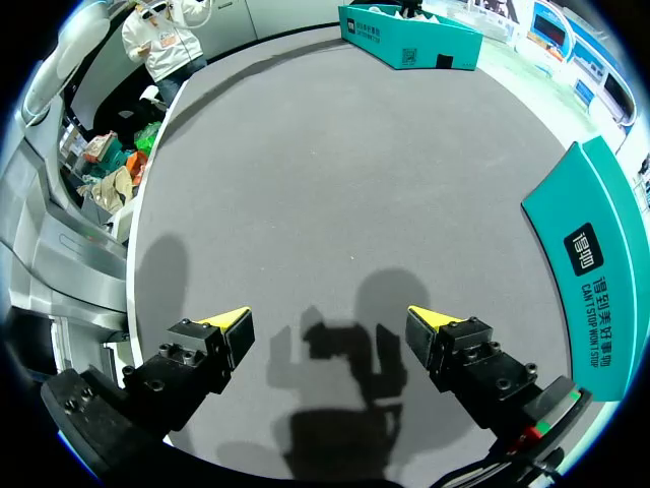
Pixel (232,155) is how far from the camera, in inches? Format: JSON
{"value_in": 12.3}
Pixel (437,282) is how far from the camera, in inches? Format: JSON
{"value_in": 7.9}
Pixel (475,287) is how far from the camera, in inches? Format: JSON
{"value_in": 7.5}
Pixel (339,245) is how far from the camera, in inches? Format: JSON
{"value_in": 9.0}
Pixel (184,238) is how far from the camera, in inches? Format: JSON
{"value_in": 10.3}
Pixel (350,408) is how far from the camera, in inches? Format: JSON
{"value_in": 6.3}
